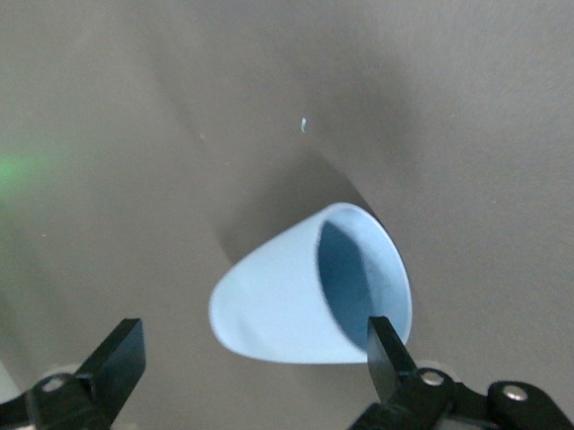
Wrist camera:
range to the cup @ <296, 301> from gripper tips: 1 in
